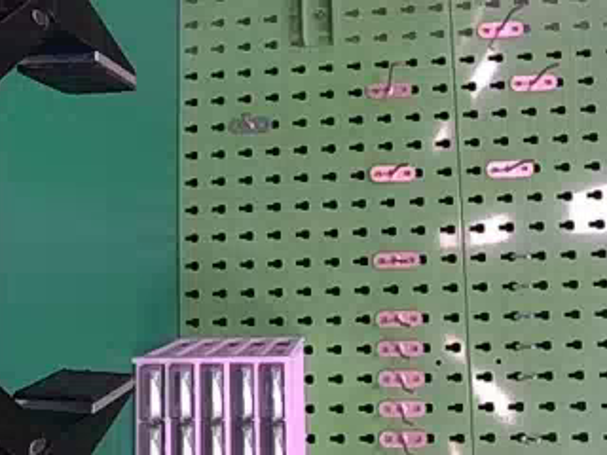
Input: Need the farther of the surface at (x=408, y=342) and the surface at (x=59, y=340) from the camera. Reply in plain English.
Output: The farther one is the surface at (x=408, y=342).
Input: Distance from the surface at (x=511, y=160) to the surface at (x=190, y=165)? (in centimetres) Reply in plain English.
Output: Close to 57.0 centimetres.
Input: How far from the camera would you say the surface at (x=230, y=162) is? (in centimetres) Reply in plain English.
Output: 75.2 centimetres or so.
